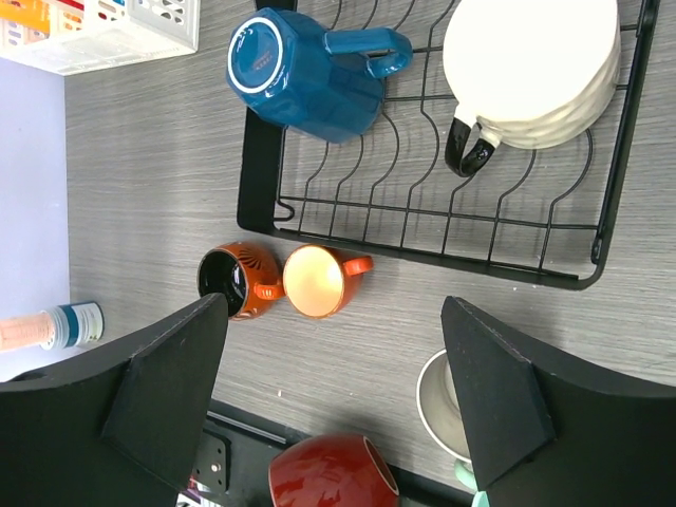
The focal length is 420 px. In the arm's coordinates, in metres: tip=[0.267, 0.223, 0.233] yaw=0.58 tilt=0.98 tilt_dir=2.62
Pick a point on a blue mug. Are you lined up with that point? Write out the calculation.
Blue mug: pixel (306, 76)
Where the gripper would land if it went straight down: (469, 273)
Gap right in the picture ~ -0.085 m
Gap up in the picture ~ 0.128 m
Picture right, in the arm's axes = (cos(yaw), sin(yaw)) = (cos(0.58), sin(0.58)) = (0.836, 0.548)
Picture up, in the arm's axes = (-sin(yaw), cos(yaw)) = (-0.548, 0.836)
Move = gap right * picture right + gap up * picture up = -0.085 * (0.836, 0.548) + 0.128 * (-0.548, 0.836) = (-0.141, 0.060) m
Goal = tip + move = (0.267, 0.223) + (-0.141, 0.060) = (0.126, 0.283) m
Distance to move = sqrt((-0.141)**2 + 0.060**2) = 0.153 m
Lined up (within 0.02 m)? 0.153 >= 0.02, so no
